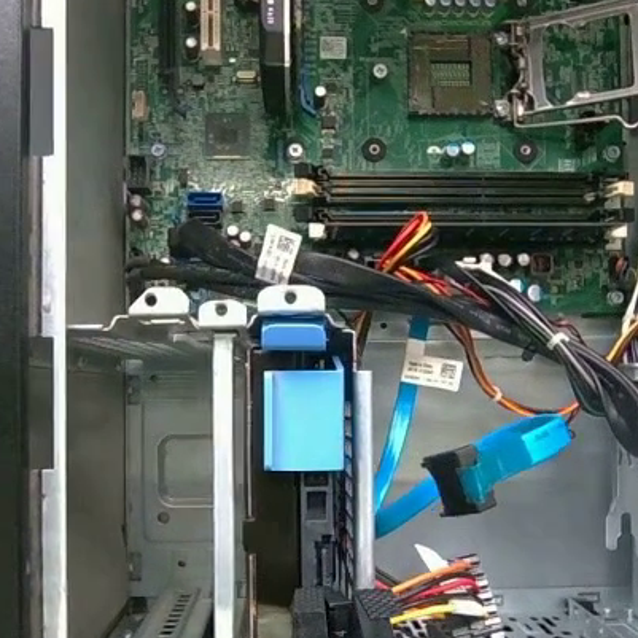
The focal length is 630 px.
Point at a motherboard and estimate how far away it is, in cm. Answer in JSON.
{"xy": [431, 81], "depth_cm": 31.0}
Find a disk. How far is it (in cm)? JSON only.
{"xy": [304, 419], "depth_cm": 16.5}
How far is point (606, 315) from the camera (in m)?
0.315
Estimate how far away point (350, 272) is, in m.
0.232
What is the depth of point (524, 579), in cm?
32.4
